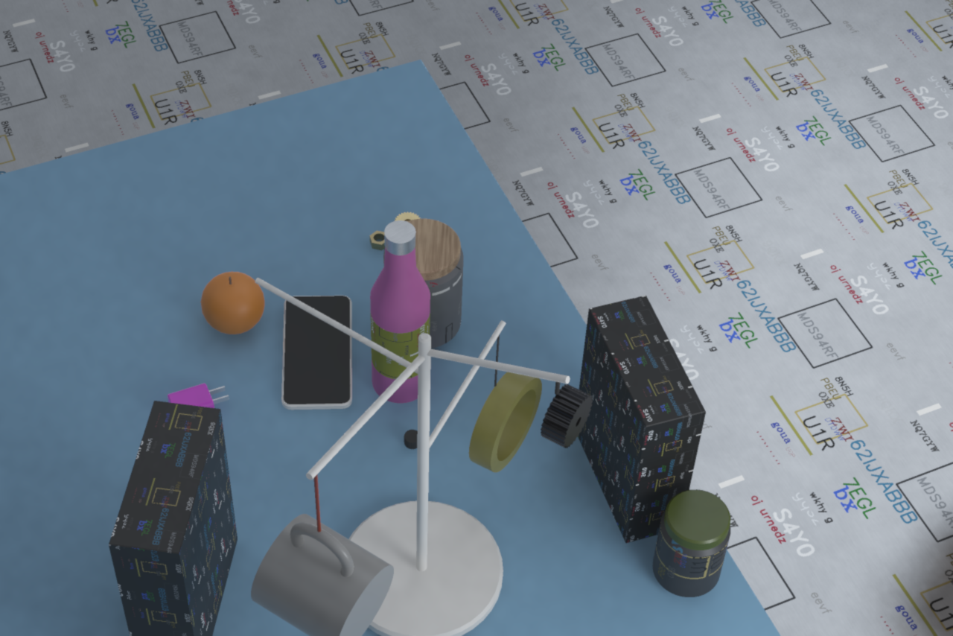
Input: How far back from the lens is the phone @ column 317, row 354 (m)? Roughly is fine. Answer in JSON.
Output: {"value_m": 1.9}
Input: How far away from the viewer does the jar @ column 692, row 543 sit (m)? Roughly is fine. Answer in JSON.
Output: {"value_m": 1.6}
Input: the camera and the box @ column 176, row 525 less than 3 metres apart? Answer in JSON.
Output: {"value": true}
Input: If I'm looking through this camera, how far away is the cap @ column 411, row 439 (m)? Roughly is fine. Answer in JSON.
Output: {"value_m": 1.8}
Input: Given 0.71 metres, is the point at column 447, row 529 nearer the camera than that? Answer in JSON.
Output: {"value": false}
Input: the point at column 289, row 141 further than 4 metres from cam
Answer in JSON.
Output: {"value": false}
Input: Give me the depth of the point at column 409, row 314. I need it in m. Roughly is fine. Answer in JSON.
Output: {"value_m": 1.8}
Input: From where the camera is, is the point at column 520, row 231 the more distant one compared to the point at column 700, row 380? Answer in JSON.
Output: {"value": false}
